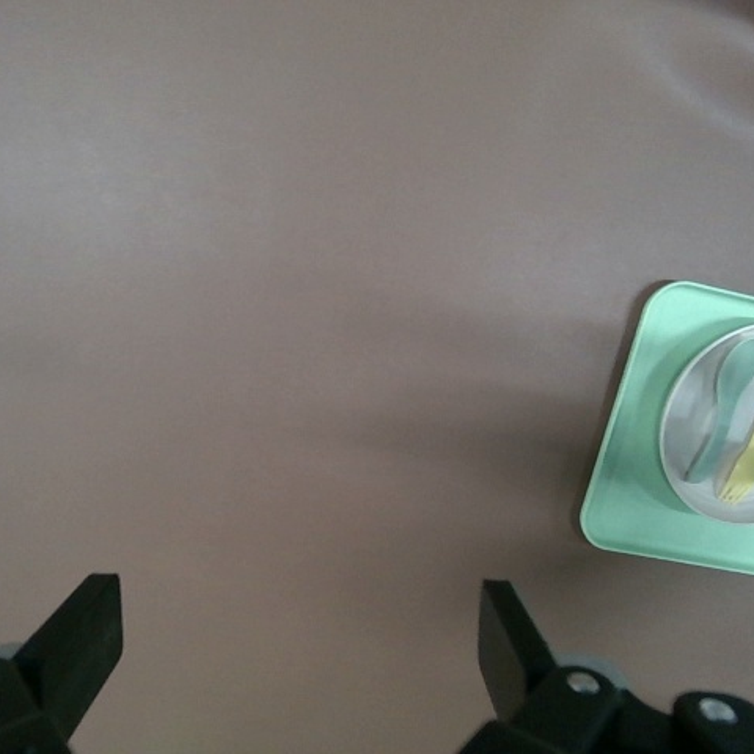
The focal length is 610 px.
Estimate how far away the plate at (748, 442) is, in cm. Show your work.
Actual span: about 19.0 cm
Opposite edges: (748, 327), (748, 522)
Span in pixels = 522 - 327 = 195 px
Depth = focal length * actual span / span in pixels = 610 * 19.0 / 195 = 59.4 cm
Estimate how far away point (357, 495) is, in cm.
57.5
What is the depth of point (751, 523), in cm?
58.5
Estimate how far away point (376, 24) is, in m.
0.49
